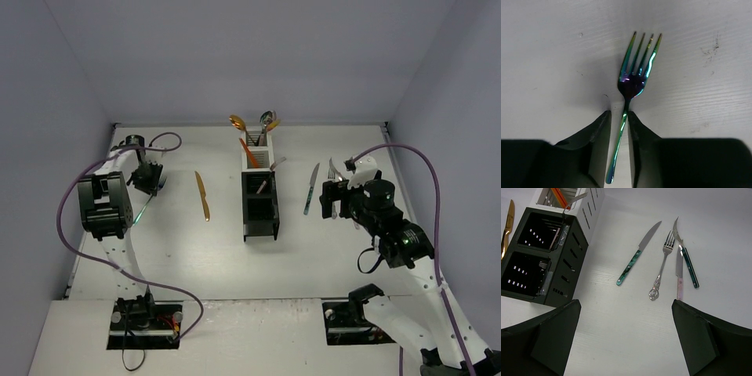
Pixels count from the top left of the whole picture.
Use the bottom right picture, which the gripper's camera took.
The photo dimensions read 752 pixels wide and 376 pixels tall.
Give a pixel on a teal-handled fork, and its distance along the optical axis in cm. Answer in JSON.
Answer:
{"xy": [687, 262], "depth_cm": 41.7}

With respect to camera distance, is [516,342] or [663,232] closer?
[516,342]

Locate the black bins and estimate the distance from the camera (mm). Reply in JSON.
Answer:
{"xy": [570, 262], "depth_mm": 339}

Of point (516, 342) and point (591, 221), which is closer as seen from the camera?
point (516, 342)

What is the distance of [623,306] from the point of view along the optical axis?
1.287ft

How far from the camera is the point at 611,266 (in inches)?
16.58

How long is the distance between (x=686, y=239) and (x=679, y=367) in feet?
1.10

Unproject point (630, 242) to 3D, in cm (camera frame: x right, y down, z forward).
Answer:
(1.5, -11.0, 44.0)

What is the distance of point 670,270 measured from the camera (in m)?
0.42

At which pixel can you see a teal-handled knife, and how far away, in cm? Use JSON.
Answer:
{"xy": [635, 258], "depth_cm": 42.1}

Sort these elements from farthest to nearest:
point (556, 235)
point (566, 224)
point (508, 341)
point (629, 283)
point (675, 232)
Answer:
point (675, 232), point (629, 283), point (556, 235), point (566, 224), point (508, 341)

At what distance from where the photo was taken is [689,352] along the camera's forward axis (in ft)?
0.36

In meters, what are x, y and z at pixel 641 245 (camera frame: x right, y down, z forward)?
(0.045, -0.102, 0.437)

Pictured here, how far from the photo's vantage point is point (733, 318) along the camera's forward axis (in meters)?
0.38

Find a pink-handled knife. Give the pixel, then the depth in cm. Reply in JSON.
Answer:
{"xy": [679, 275], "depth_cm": 41.2}

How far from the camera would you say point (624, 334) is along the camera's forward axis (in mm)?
375

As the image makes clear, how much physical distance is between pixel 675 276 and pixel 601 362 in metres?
0.28

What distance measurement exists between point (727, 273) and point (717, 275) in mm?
28

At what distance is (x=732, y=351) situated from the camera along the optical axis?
6.4 cm

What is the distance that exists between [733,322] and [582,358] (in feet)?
1.25

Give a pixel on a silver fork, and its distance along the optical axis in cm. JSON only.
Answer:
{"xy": [661, 270], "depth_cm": 41.8}

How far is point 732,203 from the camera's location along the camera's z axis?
0.48 meters
